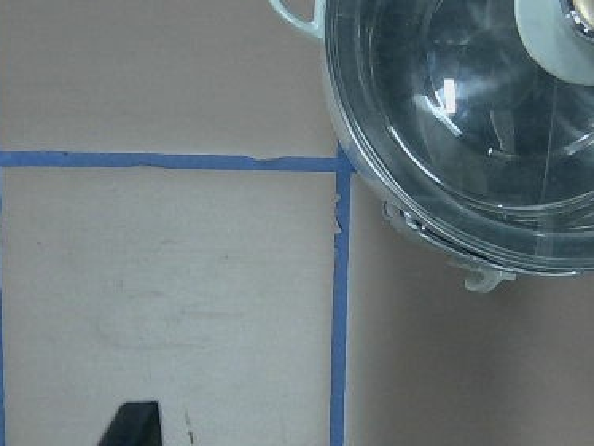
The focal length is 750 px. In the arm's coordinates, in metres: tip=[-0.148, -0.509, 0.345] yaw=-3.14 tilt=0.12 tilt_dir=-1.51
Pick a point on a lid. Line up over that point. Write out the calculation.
Lid: pixel (577, 46)
Spot straight below the gripper: (363, 253)
Error right in the image ≈ 0.087 m
Error up in the image ≈ 0.104 m
Image right, in the arm's axes = (cos(yaw), sin(yaw)) = (cos(-3.14), sin(-3.14)) = (-1.000, -0.002)
Image up, in the arm's axes = (-sin(yaw), cos(yaw)) = (0.002, -1.000)
Move = error right * image right + error up * image up = 0.087 * (-1.000, -0.002) + 0.104 * (0.002, -1.000) = (-0.087, -0.104) m
New position = tip + move = (-0.148, -0.509) + (-0.087, -0.104) = (-0.235, -0.613) m
Distance to move = sqrt((-0.087)^2 + (-0.104)^2) = 0.136 m
Lined up before moving (within 0.02 m)? 0.136 >= 0.02, so no
